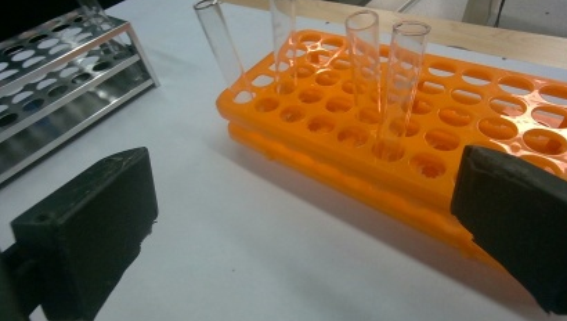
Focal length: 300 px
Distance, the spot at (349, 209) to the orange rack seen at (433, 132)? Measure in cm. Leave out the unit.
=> 7.2
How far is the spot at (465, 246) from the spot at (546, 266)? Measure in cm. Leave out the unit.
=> 11.1
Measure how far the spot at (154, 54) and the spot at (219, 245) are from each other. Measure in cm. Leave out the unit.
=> 30.1
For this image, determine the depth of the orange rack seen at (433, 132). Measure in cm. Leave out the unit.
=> 17.9
